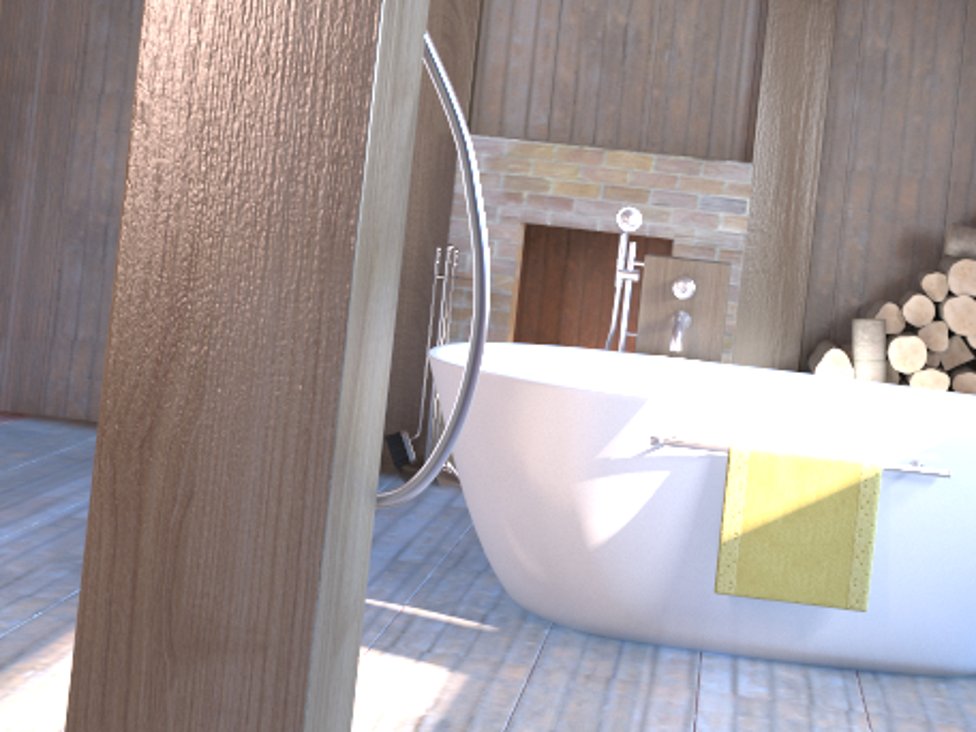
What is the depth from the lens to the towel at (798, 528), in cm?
457.6
